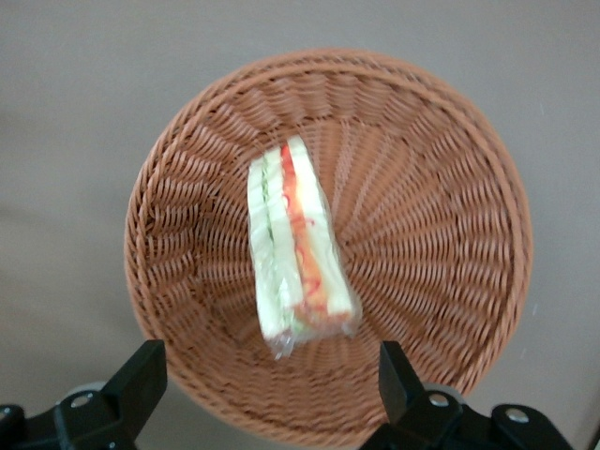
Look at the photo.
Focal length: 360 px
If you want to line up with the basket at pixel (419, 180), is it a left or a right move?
Going by the photo, right.
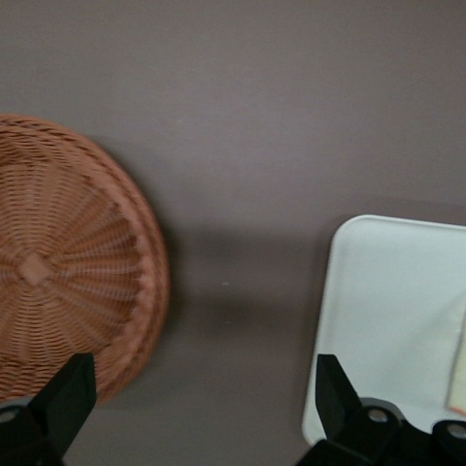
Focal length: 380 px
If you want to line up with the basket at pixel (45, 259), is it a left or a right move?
Going by the photo, left.
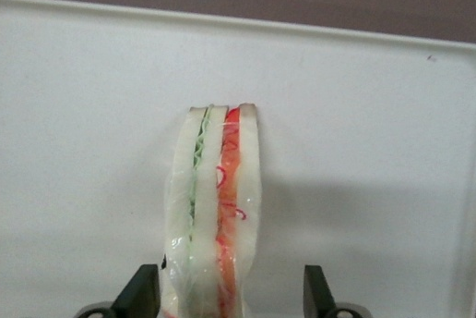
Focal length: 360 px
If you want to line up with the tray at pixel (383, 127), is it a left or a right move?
Going by the photo, right.
